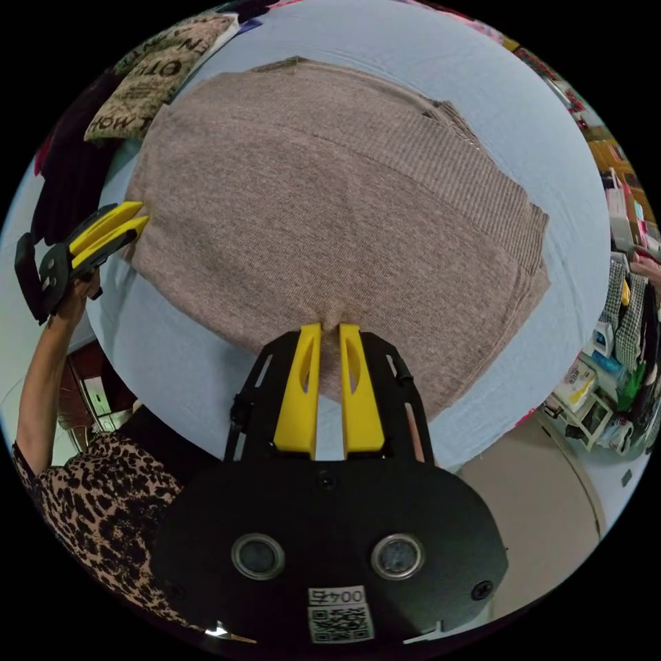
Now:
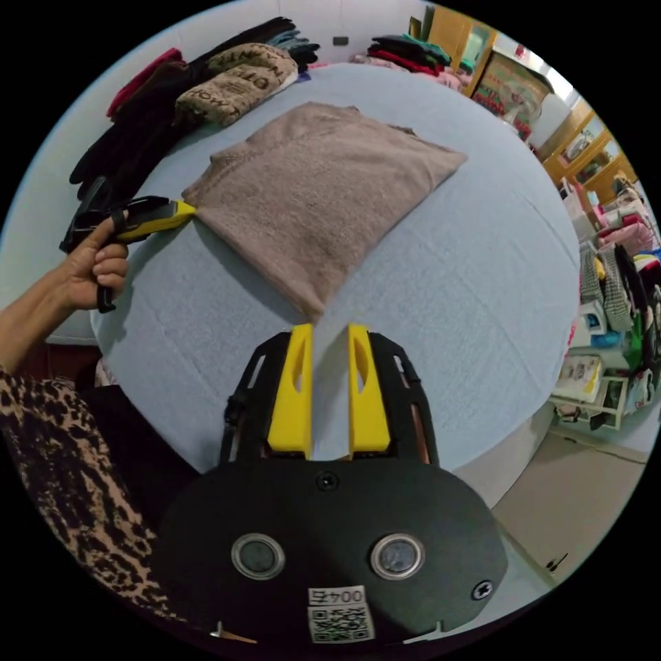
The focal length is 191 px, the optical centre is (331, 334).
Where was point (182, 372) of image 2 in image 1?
[185, 417]
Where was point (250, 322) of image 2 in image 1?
[215, 404]
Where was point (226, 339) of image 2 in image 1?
[204, 408]
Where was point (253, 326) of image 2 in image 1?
[218, 407]
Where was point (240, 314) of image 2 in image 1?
[208, 398]
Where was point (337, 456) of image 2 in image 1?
hidden
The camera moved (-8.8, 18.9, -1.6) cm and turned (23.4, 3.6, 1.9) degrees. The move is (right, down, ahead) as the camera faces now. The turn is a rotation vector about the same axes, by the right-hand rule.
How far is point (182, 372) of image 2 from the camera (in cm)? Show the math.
Match in image 1: (185, 417)
Lens distortion: too large to triangulate
Depth ~ 17.2 cm
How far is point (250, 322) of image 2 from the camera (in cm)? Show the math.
Match in image 1: (215, 404)
Lens distortion: too large to triangulate
Depth ~ 17.1 cm
